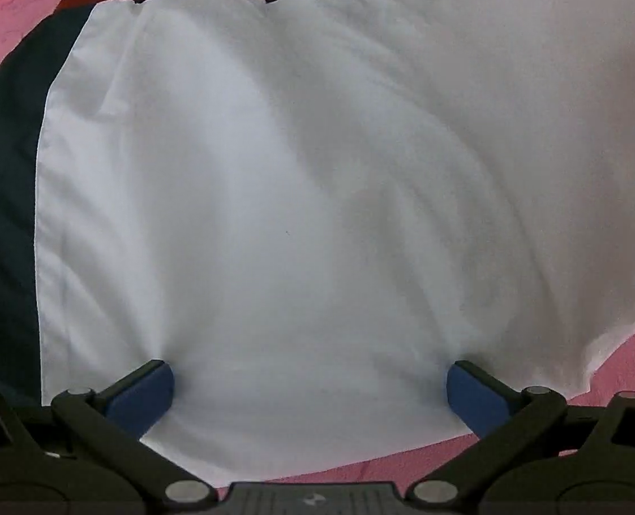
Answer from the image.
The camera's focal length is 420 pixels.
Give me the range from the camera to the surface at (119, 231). Approximately 145 millimetres.
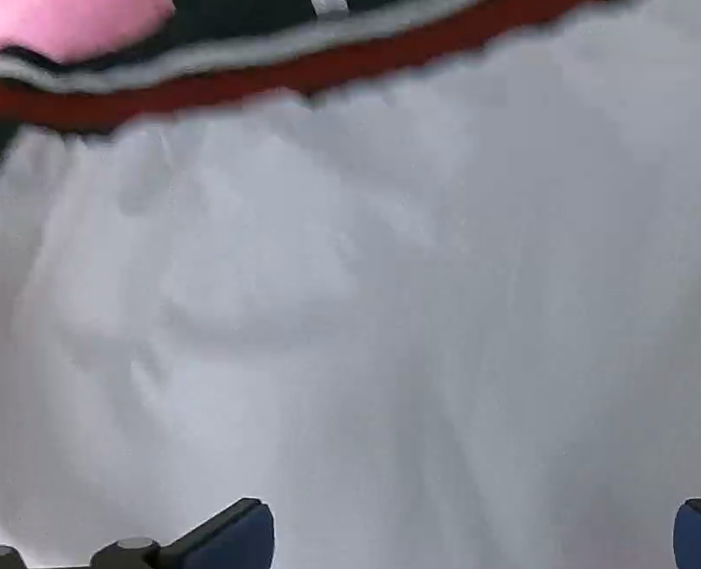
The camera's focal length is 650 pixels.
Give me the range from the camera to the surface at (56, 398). Approximately 223 millimetres.
